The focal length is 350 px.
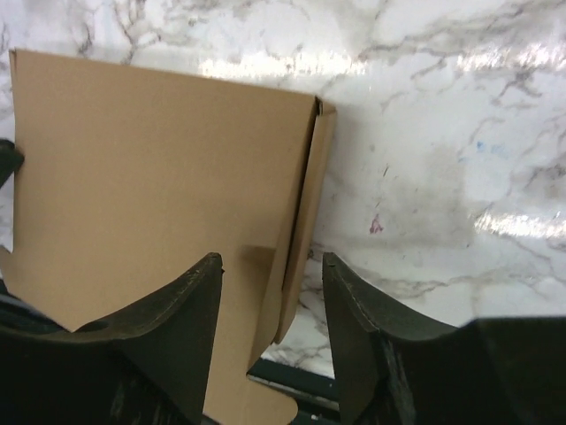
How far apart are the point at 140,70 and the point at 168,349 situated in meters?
0.153

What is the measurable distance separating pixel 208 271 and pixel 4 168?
0.177 m

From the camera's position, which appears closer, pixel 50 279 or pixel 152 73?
pixel 152 73

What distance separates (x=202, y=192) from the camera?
0.173 meters

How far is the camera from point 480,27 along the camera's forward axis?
15.1 cm

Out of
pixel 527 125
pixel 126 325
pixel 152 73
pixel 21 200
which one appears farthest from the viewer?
pixel 21 200

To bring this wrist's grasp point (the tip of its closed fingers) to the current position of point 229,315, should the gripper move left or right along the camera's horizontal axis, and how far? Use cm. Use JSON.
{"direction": "left", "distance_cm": 2.2}

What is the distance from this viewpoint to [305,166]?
163 millimetres

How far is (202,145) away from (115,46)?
110 mm

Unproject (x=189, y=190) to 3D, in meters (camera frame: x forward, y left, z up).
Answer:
(0.175, 0.048, 0.012)

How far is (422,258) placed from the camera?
0.613 ft

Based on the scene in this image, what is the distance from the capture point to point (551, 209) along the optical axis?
0.160 m

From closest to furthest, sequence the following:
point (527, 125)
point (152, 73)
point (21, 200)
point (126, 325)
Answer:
point (126, 325)
point (527, 125)
point (152, 73)
point (21, 200)

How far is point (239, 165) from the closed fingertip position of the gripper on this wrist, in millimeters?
48

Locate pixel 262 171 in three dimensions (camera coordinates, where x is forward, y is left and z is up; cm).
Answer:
(16.1, 1.1, 2.0)

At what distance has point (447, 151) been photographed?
6.65 inches

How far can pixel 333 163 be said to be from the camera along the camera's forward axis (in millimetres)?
190

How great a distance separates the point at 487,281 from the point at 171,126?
7.11 inches

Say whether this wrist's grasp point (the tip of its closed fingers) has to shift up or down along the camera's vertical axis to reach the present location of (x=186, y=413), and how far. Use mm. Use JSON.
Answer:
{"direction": "down", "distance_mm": 33}

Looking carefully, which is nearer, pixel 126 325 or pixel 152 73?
pixel 126 325

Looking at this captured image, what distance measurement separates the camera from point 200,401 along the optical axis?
108 mm

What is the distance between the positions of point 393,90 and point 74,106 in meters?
0.175

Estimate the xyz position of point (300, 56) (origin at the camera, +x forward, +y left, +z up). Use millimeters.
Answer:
(181, -8, 82)

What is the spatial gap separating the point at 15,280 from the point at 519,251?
312mm

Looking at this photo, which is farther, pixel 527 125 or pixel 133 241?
pixel 133 241

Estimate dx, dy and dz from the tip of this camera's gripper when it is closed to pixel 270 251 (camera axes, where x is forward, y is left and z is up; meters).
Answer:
(0.014, 0.001, 0.002)

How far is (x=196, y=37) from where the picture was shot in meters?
0.198
